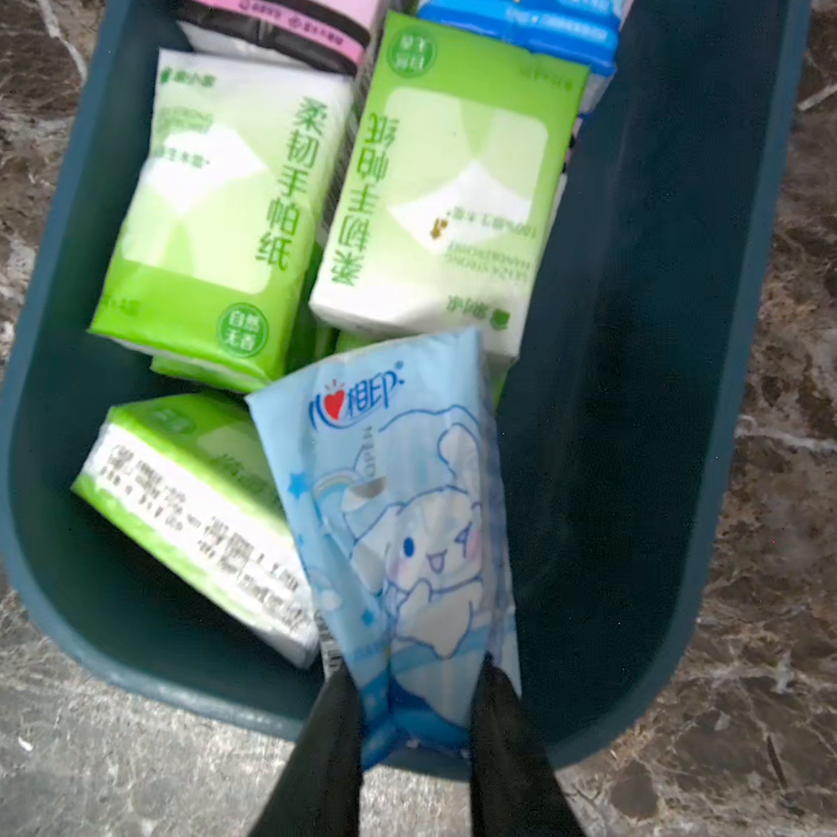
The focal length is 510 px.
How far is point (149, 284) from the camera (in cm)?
12.4
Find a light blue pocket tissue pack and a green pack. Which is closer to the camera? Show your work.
Light blue pocket tissue pack: pixel (379, 426), depth: about 10.0 cm
Green pack: pixel (199, 304), depth: about 12.3 cm
Comparison: 10.0 < 12.3
Answer: light blue pocket tissue pack
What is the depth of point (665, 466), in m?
0.131
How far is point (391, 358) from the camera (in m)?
0.103
